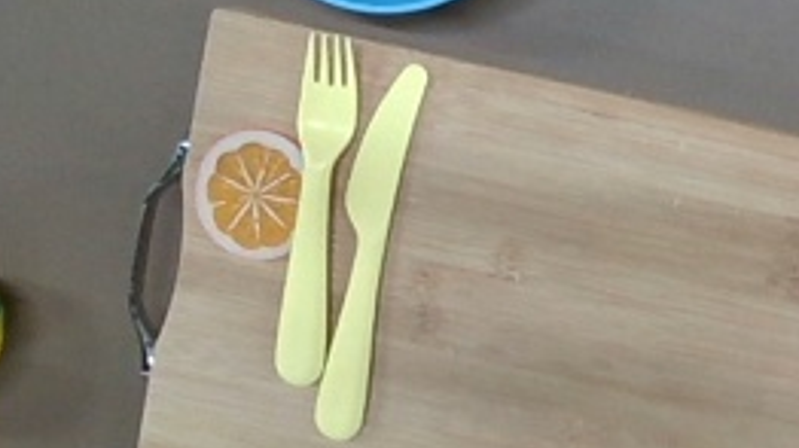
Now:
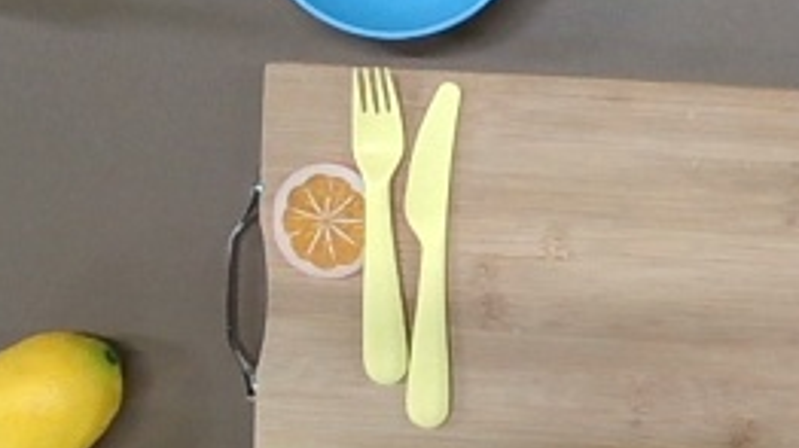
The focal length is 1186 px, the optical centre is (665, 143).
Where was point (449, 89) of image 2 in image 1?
[416, 72]
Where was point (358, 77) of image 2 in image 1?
[315, 42]
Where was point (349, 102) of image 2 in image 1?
[300, 67]
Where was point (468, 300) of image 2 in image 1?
[401, 307]
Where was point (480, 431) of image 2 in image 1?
out of view
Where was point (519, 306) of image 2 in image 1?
[457, 323]
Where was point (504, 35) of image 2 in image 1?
[488, 20]
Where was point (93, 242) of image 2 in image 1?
out of view
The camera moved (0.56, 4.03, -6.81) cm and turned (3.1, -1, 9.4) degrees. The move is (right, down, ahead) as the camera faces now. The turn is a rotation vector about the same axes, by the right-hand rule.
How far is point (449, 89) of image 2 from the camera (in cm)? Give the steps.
Same point in image 1: (416, 72)
Lens distortion: small
With the camera's turn undone = (416, 72) rotated by (-3.1, 1, -9.4) degrees = (435, 176)
Parallax in y = 176 − 89 = 87 px
Pixels from centre = 176 − 143 = 33 px
Depth = (focal length × move down − pixels from centre × move ahead) ÷ parallax = (1186 × 4.03 − 33 × (-6.81)) ÷ 87 = (4779.58 − (-224.73)) ÷ 87 = 5004.31 ÷ 87 = 57.5 cm
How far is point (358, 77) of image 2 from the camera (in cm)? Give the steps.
Same point in image 1: (315, 42)
Lens distortion: small
With the camera's turn undone = (315, 42) rotated by (-3.1, 1, -9.4) degrees = (331, 163)
Parallax in y = 163 − 77 = 86 px
Pixels from centre = 163 − 143 = 20 px
Depth = (focal length × move down − pixels from centre × move ahead) ÷ parallax = (1186 × 4.03 − 20 × (-6.81)) ÷ 86 = (4779.58 − (-136.2)) ÷ 86 = 4915.78 ÷ 86 = 57.2 cm
